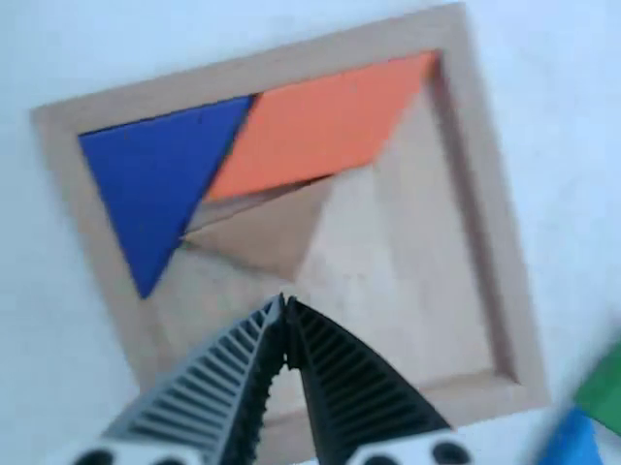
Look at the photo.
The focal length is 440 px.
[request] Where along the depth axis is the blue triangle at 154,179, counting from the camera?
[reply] ~133 mm
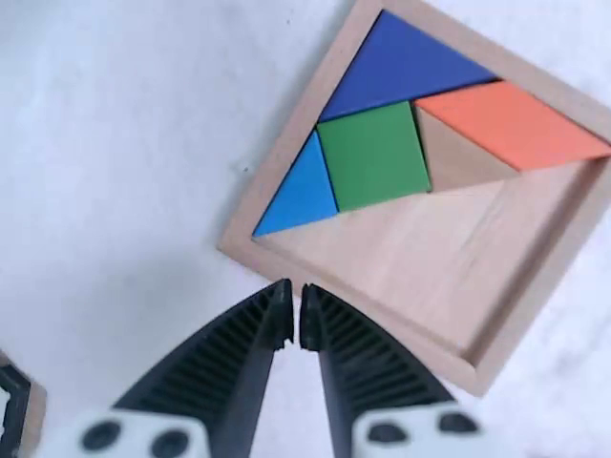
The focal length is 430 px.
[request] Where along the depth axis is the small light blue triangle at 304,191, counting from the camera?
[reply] ~179 mm
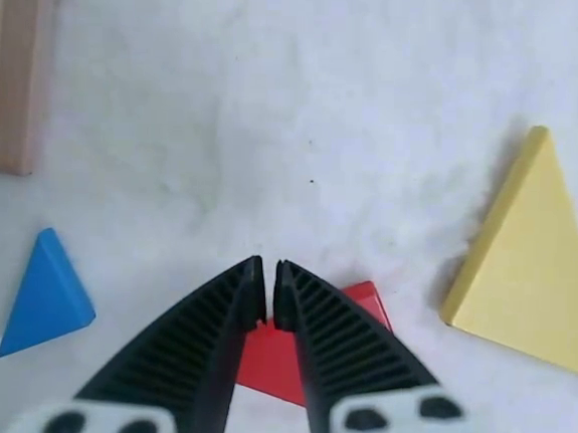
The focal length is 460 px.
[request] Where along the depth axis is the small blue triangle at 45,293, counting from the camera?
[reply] ~150 mm
